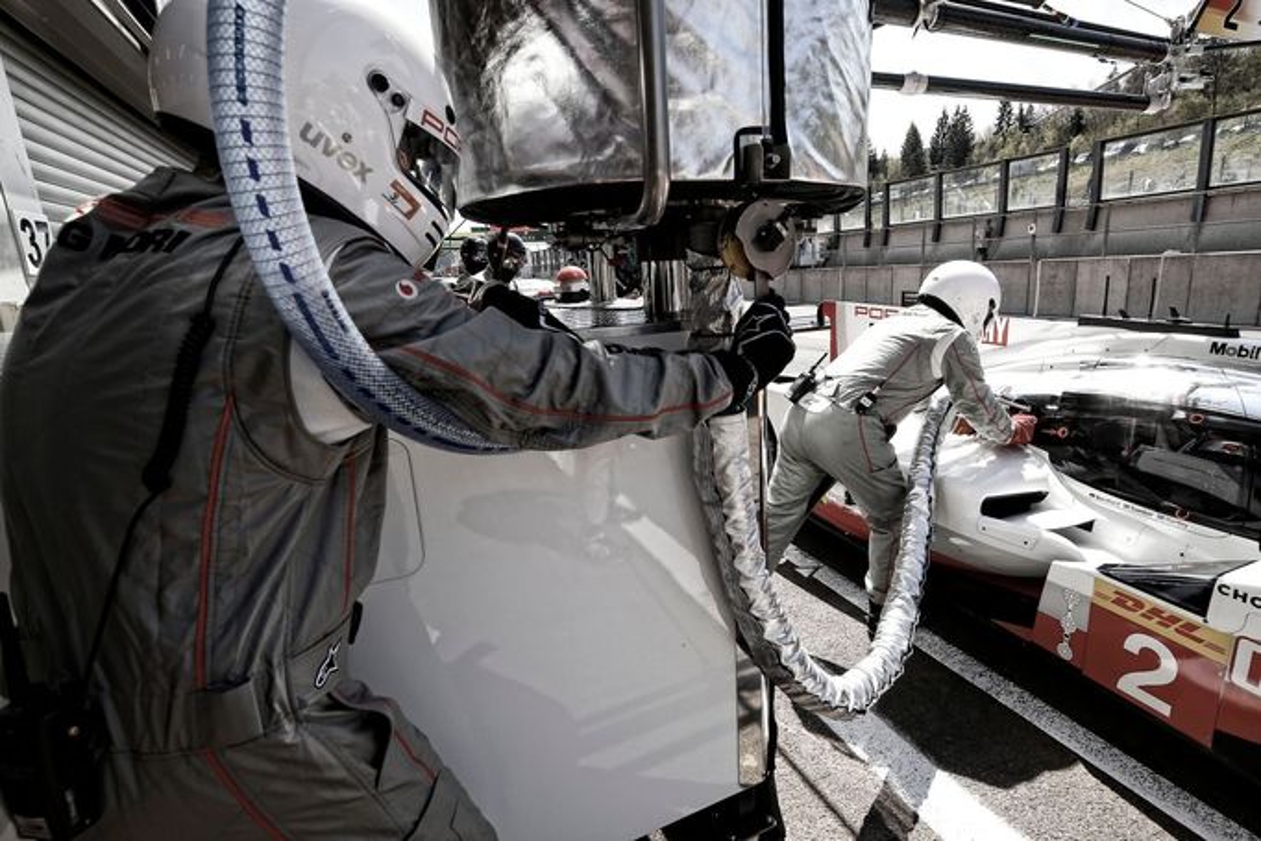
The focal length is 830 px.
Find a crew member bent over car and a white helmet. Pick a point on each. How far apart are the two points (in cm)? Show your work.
Crew member bent over car: at (879, 405), depth ≈ 255.7 cm
White helmet: at (966, 292), depth ≈ 265.9 cm
Gap in the image plane ≈ 47.6 cm
Depth gap = 265.9 - 255.7 = 10.2 cm
Total distance = √(gap in the image plane² + depth gap²) = √(47.6² + 10.2²) = 48.7 cm
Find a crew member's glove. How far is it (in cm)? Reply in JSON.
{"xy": [757, 352], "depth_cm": 114.6}
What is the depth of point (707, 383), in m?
1.051
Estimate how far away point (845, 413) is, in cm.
255.2
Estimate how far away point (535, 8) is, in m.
1.052
